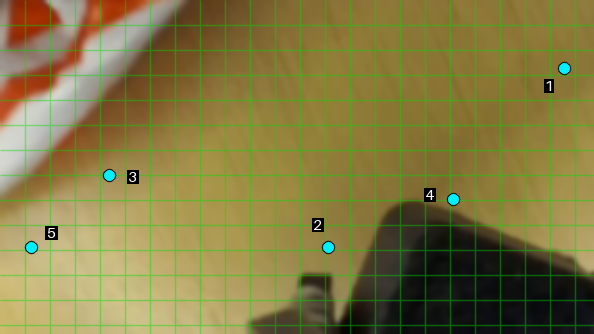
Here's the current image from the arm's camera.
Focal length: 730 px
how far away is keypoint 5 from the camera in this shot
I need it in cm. 33.6
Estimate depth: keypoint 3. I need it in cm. 31.7
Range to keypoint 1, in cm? 25.5
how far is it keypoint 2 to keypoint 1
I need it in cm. 11.2
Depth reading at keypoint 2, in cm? 29.3
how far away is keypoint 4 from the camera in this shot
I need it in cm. 27.4
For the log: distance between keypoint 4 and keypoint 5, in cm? 19.2
